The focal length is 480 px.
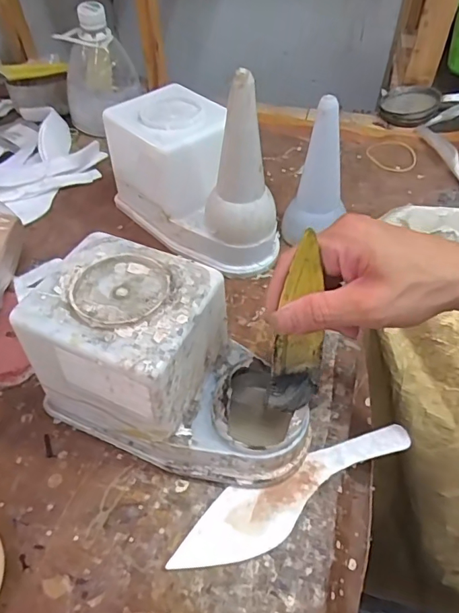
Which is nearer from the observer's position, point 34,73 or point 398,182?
point 398,182

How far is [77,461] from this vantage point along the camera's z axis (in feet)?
1.18

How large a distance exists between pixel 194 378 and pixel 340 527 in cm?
18.6

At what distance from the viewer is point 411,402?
0.51 m

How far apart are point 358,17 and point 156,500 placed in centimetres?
97.1

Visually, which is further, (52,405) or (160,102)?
(160,102)

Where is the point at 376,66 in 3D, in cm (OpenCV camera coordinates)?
(32.5, -53.0, 106.6)

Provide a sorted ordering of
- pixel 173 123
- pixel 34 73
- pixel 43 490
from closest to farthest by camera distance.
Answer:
1. pixel 43 490
2. pixel 173 123
3. pixel 34 73

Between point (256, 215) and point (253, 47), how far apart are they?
0.81 meters

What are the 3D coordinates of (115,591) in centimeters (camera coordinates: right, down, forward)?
(-7.2, 18.0, 30.5)

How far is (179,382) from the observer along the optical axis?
1.028 feet

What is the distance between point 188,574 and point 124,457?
9.4cm

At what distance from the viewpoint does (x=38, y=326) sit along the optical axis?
0.30 m

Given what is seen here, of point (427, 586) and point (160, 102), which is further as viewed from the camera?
point (427, 586)

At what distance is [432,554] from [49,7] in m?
1.08

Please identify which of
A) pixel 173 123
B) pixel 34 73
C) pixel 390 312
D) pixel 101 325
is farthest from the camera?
pixel 34 73

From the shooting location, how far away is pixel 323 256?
0.28m

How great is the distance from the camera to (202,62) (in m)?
1.17

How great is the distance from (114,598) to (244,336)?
0.23 meters

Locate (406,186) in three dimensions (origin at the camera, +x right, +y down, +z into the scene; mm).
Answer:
(216, -147, 591)

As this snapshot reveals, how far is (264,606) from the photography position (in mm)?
300

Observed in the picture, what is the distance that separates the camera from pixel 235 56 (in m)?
1.13

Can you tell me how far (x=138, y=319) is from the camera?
0.982ft
